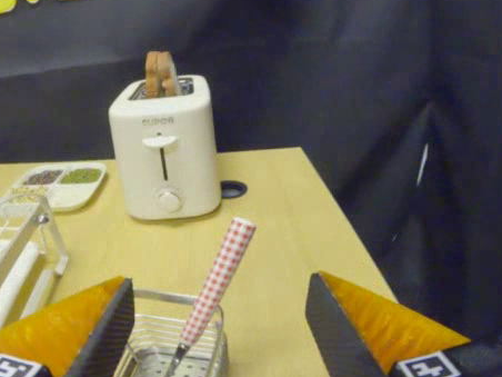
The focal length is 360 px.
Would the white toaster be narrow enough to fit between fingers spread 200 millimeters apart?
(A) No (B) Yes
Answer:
(B)
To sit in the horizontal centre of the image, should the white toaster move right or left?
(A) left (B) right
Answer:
(B)
